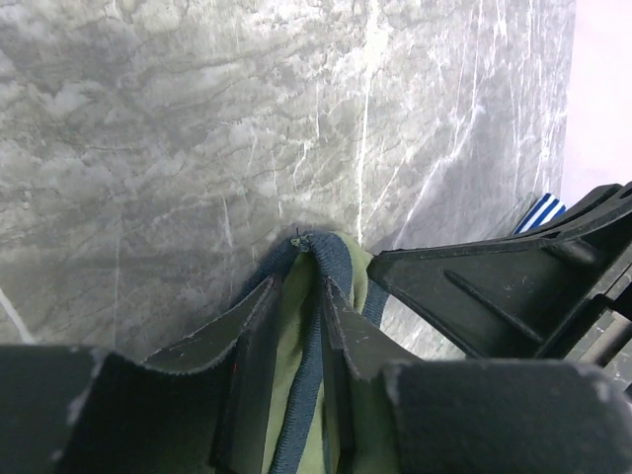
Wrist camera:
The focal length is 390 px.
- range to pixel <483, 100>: 271mm
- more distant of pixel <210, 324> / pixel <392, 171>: pixel <392, 171>
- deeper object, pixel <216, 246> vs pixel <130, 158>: pixel <216, 246>
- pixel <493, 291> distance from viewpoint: 169mm
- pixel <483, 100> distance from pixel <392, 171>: 121mm
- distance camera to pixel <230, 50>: 127mm
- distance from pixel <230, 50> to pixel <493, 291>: 142mm
